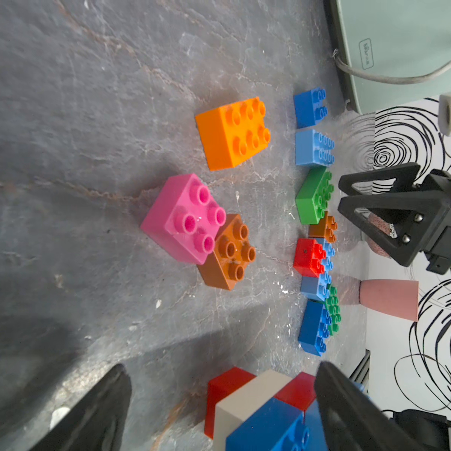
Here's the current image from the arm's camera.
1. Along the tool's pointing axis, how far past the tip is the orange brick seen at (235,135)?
To be level with the orange brick seen at (235,135), the gripper must still advance 9.5 cm.
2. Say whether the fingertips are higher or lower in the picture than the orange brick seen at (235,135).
The fingertips are lower in the picture.
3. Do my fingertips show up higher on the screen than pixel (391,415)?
Yes.
